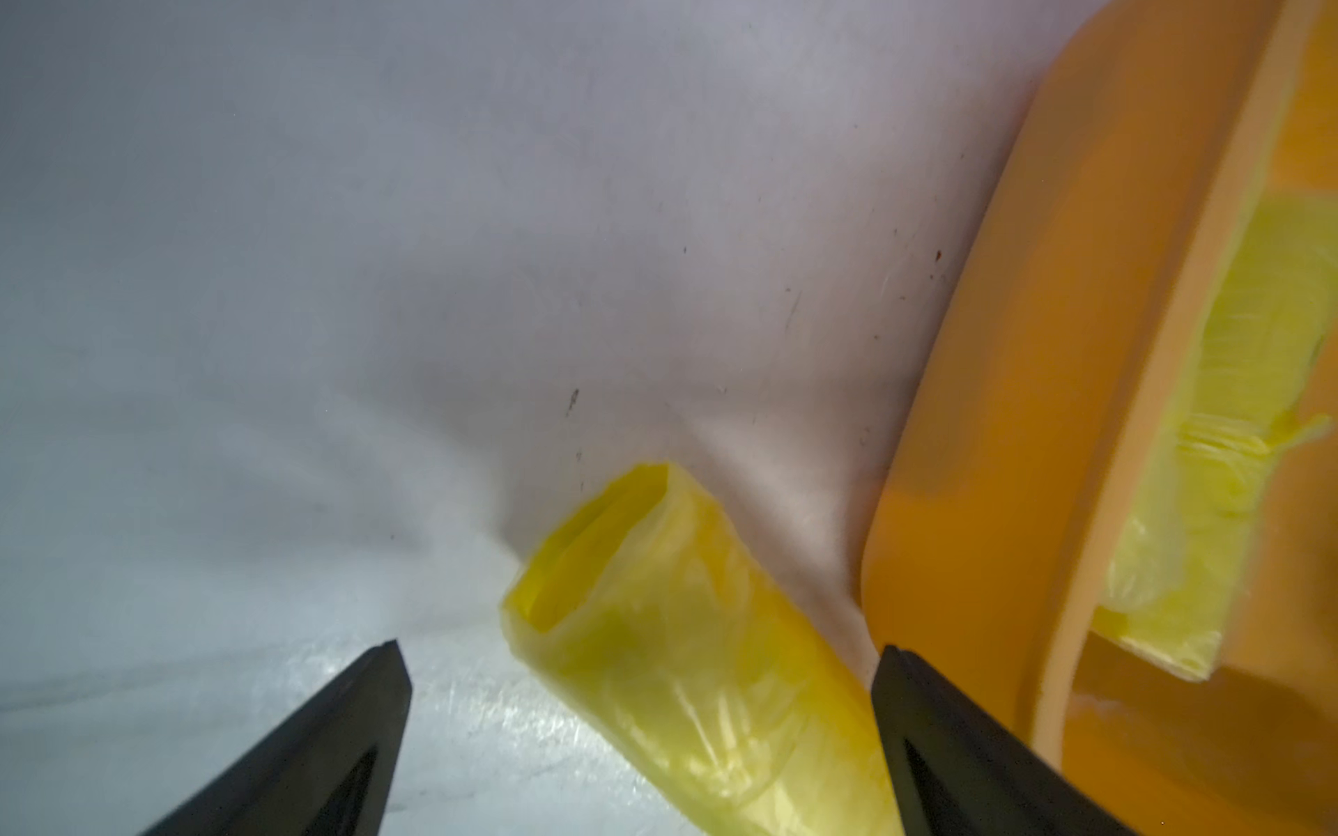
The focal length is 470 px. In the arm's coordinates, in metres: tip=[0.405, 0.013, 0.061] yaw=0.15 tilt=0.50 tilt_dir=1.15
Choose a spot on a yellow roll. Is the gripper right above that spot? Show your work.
Yellow roll: pixel (648, 619)
Going straight down, the gripper lands at: (661, 677)
Gap right in the image ~ -0.003 m
Gap up in the image ~ 0.013 m
Image right, in the arm's axes = (cos(yaw), sin(yaw)) = (cos(0.15), sin(0.15)) = (0.989, 0.149)
Image up, in the arm's axes = (-sin(yaw), cos(yaw)) = (-0.149, 0.989)
Move = gap right * image right + gap up * image up = -0.003 * (0.989, 0.149) + 0.013 * (-0.149, 0.989) = (-0.005, 0.012) m
New position = tip + move = (0.405, 0.013) + (-0.005, 0.012) = (0.400, 0.025) m
Distance to move = sqrt((-0.005)**2 + 0.012**2) = 0.013 m
Lined up (within 0.02 m)? 0.013 < 0.02, so yes
